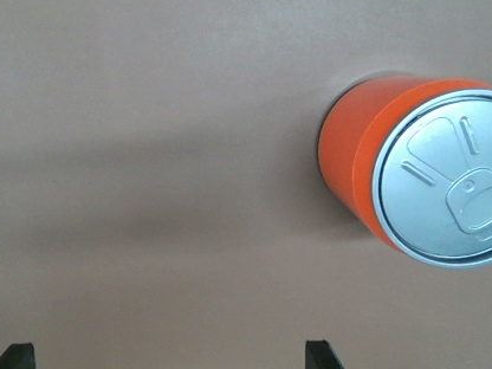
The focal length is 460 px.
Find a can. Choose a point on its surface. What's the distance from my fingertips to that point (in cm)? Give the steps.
Where the fingertips would meet: pixel (171, 348), depth ≈ 16.4 cm
Can: pixel (447, 164), depth ≈ 40.0 cm
Ahead = object depth - fingertip depth = 40.0 - 16.4 = 23.6 cm
Right of the fingertips ≈ 22.7 cm
Down from the fingertips ≈ -7.4 cm
Distance = sqrt(ahead^2 + right^2 + down^2) = sqrt(23.6^2 + 22.7^2 + (-7.4)^2) = 33.6 cm
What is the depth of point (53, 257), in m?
0.666
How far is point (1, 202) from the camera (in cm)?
65.0
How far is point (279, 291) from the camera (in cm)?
66.1
